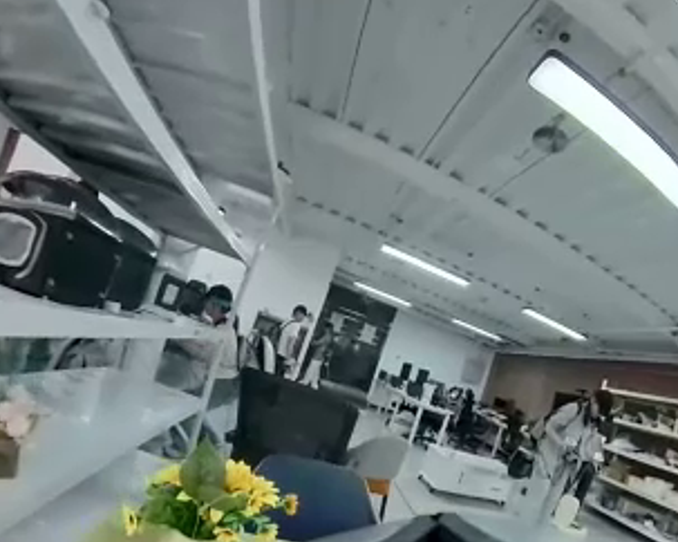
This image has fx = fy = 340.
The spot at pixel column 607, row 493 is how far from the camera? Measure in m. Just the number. 2.84
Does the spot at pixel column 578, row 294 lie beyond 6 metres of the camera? No
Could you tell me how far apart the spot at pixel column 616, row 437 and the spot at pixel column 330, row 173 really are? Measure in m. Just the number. 5.05
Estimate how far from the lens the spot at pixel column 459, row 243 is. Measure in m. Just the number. 3.94
